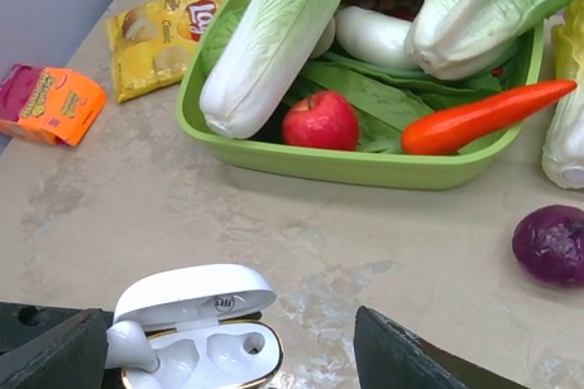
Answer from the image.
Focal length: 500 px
(1) The purple onion: how far in front of the fingers, along the direction the hand points (mm)?
Solution: 181 mm
(2) Estimate the left/right move needed to align the gripper with the charging case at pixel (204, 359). Measure in mm.
Solution: 8 mm left
(3) do i go right to grab the purple onion? Yes or no?
Solution: Yes
(4) Could you estimate how far the charging case is from the camera (mm)?
Solution: 166 mm
